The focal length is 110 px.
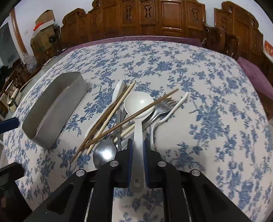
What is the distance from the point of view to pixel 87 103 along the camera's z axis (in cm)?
24.6

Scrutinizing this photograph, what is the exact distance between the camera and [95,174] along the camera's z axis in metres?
0.07

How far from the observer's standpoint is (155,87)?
0.25 meters

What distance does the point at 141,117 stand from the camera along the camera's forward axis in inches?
7.27

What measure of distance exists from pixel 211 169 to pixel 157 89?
0.20 m

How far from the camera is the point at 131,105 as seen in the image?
201mm

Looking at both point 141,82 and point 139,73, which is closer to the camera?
point 141,82

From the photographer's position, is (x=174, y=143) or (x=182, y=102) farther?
(x=182, y=102)

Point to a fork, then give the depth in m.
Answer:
(162, 107), 0.195 m

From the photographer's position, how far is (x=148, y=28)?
35.87 inches

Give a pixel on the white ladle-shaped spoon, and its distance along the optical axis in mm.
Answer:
(138, 104), 202 mm

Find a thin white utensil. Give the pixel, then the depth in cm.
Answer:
[167,117], 19.0 cm

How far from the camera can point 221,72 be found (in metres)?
0.27

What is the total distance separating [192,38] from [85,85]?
108.7cm

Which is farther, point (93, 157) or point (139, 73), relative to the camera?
point (139, 73)

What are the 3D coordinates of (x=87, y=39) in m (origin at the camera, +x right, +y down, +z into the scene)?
(-0.688, -1.013, 1.196)

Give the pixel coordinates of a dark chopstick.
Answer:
(130, 118)

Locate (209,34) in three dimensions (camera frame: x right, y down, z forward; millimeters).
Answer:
(569, -619, 560)

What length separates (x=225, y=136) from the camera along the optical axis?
15.1 cm

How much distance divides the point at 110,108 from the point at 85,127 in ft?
0.22

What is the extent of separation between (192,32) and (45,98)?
4.057ft
